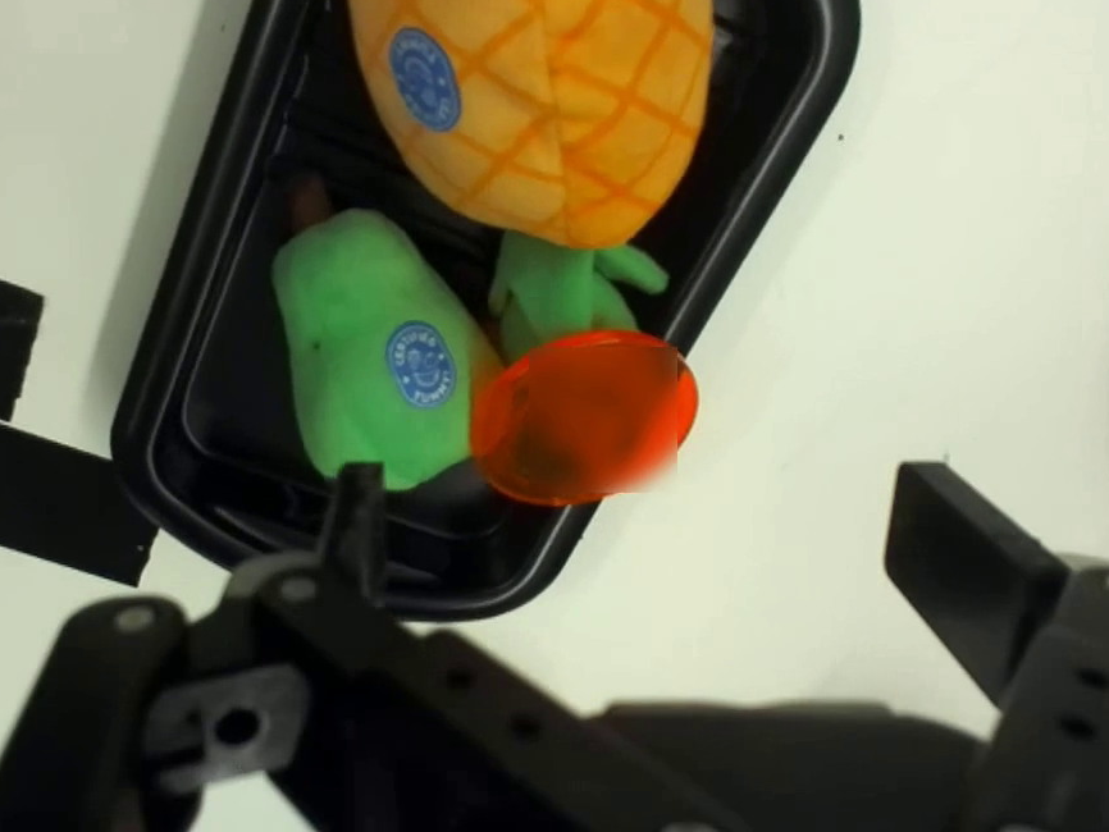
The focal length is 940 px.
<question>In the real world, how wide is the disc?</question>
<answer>~70 millimeters</answer>
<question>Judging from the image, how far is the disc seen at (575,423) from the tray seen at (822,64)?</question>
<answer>~117 millimeters</answer>
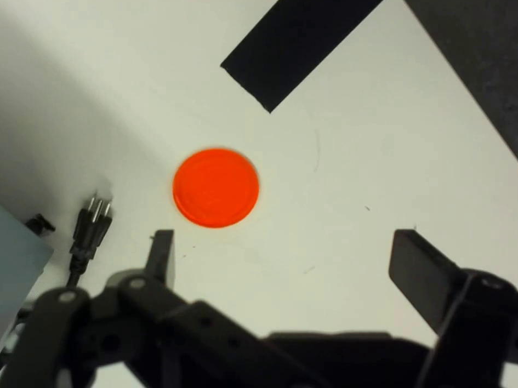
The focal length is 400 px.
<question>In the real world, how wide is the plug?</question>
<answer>~21 millimeters</answer>
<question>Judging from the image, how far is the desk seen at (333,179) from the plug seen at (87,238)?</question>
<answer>~195 millimeters</answer>
